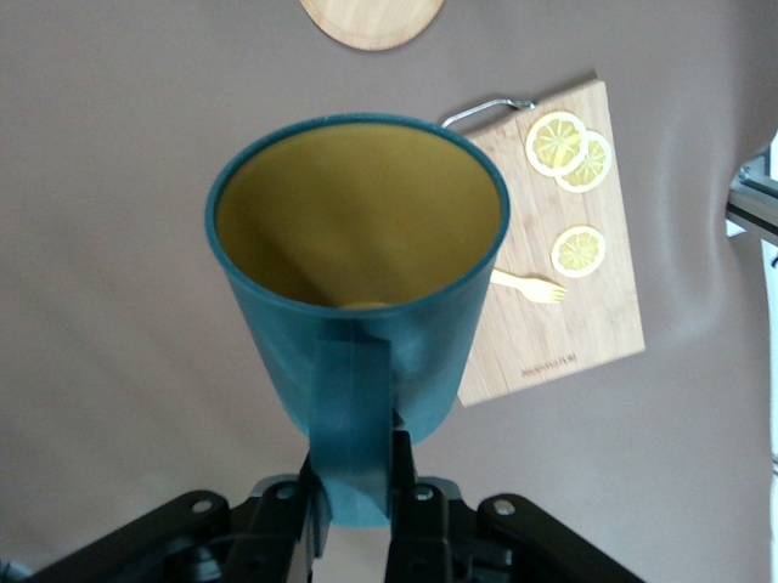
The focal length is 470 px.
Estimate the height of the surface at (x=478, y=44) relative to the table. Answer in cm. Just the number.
0.0
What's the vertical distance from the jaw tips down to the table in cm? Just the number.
36.2
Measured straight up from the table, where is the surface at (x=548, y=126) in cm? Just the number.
1.7
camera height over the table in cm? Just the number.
47.5
